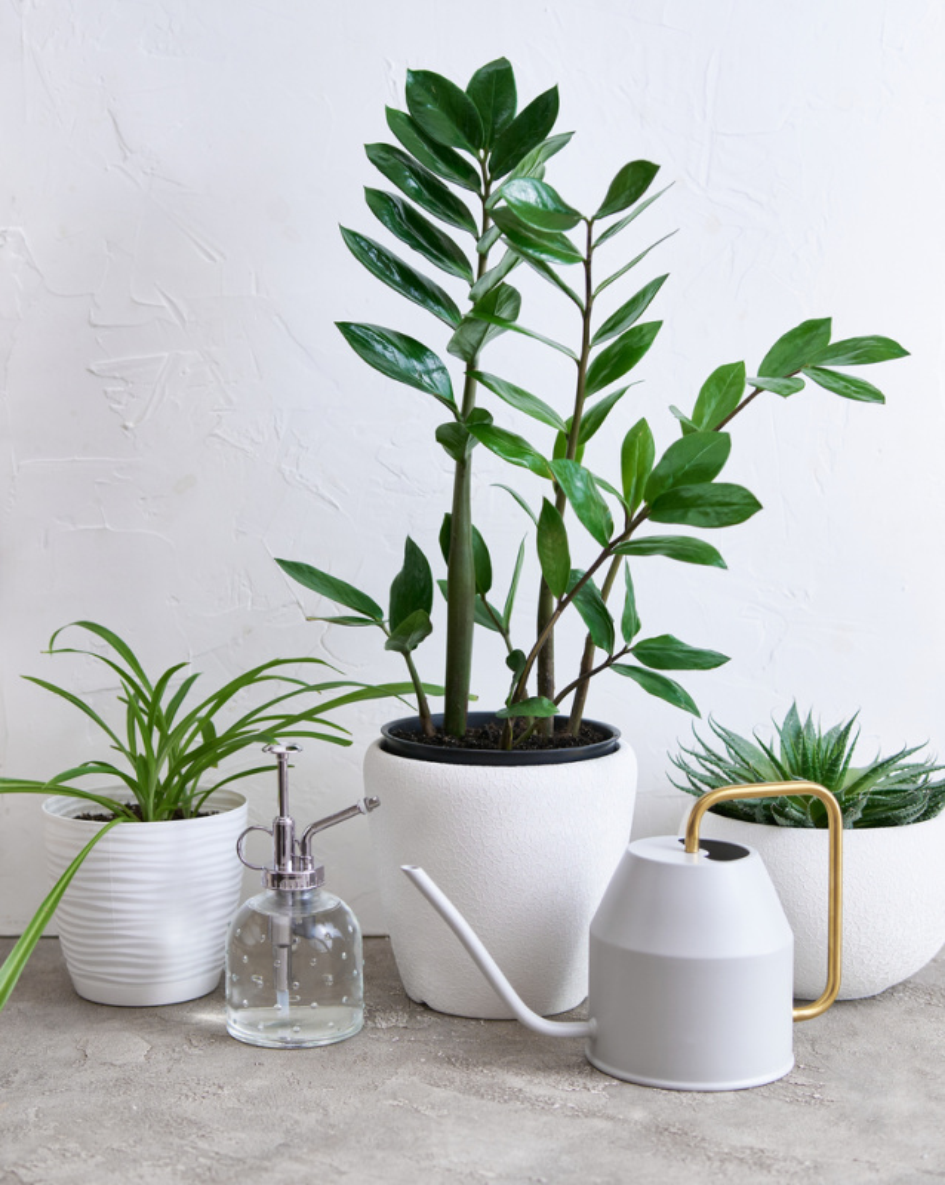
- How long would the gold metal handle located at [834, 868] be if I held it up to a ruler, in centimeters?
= 13.0
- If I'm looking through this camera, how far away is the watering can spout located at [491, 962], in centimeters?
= 100.1
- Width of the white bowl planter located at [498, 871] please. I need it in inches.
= 6.3
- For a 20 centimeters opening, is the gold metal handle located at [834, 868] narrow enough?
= yes
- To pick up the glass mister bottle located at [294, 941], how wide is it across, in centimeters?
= 7.6
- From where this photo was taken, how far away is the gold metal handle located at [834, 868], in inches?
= 40.4
